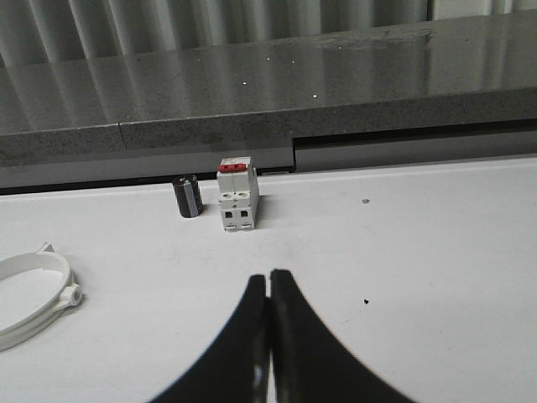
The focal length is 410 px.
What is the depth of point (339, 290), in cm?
36.7
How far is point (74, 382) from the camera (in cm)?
31.3
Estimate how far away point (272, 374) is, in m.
0.093
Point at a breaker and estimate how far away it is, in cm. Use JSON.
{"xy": [237, 176], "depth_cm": 45.3}
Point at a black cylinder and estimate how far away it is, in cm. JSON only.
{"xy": [185, 185], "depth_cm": 48.5}
